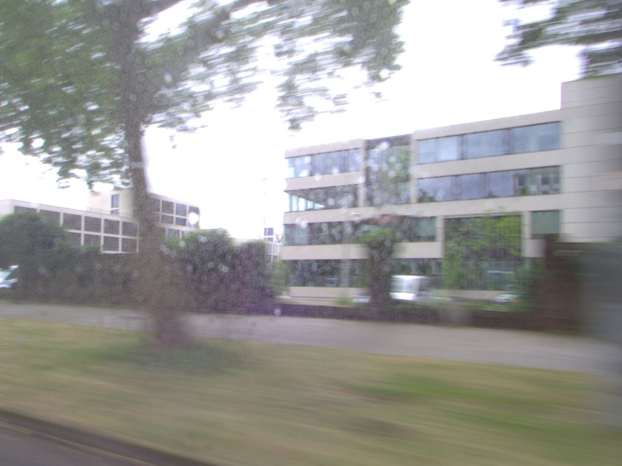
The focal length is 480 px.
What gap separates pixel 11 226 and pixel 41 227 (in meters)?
2.61

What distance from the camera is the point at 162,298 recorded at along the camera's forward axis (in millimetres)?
7511

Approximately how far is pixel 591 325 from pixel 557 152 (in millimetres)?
36269

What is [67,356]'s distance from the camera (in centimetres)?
778

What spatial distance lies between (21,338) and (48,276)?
47.3 ft

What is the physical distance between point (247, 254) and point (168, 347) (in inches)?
407

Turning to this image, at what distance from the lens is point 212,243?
59.7 feet

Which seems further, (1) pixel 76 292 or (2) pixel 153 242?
(1) pixel 76 292

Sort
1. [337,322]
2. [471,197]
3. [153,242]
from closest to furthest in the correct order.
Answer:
[153,242] → [337,322] → [471,197]

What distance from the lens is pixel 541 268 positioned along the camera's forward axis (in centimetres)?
1351

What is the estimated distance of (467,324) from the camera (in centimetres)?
1409

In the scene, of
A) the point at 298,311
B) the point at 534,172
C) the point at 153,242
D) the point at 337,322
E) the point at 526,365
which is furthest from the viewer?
the point at 534,172

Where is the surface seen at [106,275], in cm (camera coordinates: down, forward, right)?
(181, 2090, -924)

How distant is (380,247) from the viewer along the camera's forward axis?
1544 cm

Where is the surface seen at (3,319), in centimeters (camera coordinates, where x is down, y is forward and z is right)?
(247, 1351, -922)

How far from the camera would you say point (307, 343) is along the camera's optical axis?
10.3m

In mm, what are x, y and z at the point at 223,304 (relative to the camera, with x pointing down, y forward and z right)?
(2612, 17933, -3307)

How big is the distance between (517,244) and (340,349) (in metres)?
41.4

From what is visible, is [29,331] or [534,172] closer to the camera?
[29,331]

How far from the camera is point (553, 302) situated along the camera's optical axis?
13.3 metres

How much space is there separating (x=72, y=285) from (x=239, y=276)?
31.2ft

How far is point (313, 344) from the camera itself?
1027 cm

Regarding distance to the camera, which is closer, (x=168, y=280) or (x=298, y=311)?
(x=168, y=280)
